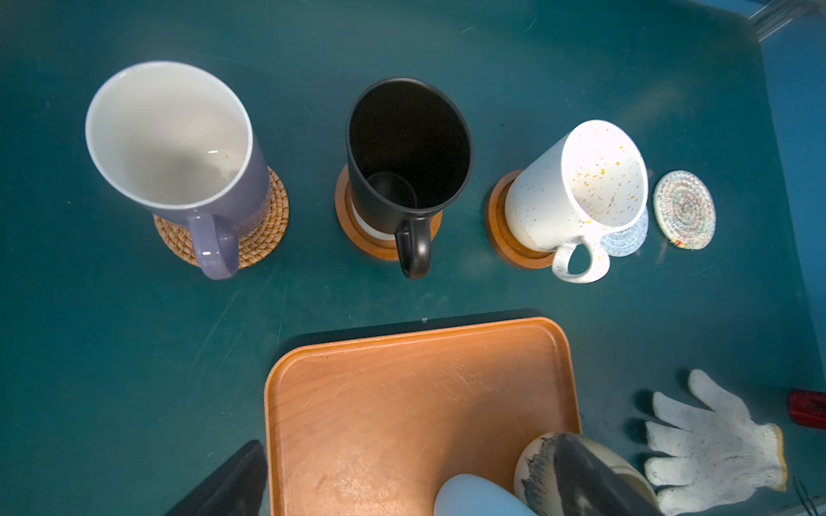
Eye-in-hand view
Query: Does the pale blue cup at <473, 496> appear on the left or right relative to the tool tip?
Result: right
Query: Fingertips to the lilac cup at <179, 143>, what's the distance? [centimeters]
Result: 26.5 cm
Query: If the hand keeps moving straight where it points, how far until the fingertips are level with the tan-yellow cup at <544, 458>? [centimeters]
Result: 9.8 cm
Query: Which way and how far, horizontally and vertically, to line the fingers up with the rattan coaster at <263, 232>? [centimeters]
Result: 12.5 cm to the left, 0.9 cm up
Query: Are the gripper and the black cup at <402, 156> aligned to within 3 cm?
Result: no
Query: Could you tell me how far to the left or right the tan-yellow cup at <544, 458> is from the fingers? [centimeters]
Result: 12.1 cm to the right
Query: Teleop check — nudging the hand 10 cm forward, would it still be short of the rattan coaster at <263, 232>?
Result: yes
Query: Forward distance along the approach axis, fingertips to the pale blue cup at <473, 496>? [centimeters]
Result: 8.2 cm
